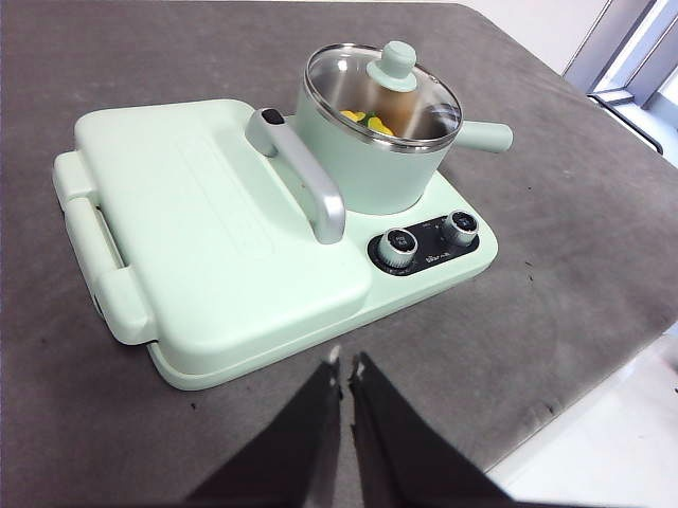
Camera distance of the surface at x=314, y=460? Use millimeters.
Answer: 81 mm
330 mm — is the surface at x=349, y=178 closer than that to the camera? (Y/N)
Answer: N
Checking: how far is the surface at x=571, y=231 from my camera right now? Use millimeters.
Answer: 649 mm
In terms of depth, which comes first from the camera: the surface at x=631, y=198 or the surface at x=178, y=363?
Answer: The surface at x=178, y=363
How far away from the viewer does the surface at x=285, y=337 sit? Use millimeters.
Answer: 349 mm
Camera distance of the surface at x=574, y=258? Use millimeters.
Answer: 612 mm
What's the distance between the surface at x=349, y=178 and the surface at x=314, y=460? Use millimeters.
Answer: 373 mm
